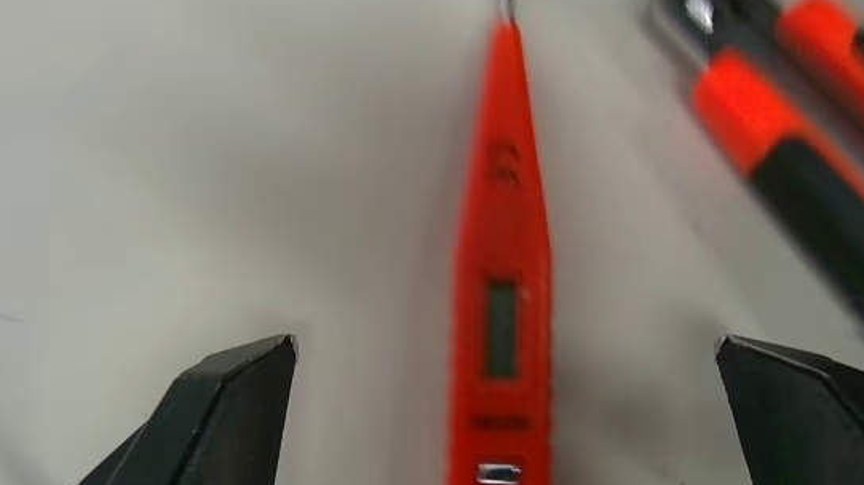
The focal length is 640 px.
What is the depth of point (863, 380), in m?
0.075
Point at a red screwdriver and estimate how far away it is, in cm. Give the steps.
Location: (499, 455)
Edges: (454, 280), (550, 282)
Size in the image = √((550 - 454)² + (282 - 280)²) = 96 px
True size ≈ 1.5 cm
Distance from the camera = focal length · true size / size in the image = 640 · 1.5 / 96 = 10.0 cm
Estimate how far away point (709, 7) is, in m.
0.107
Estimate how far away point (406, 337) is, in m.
0.102
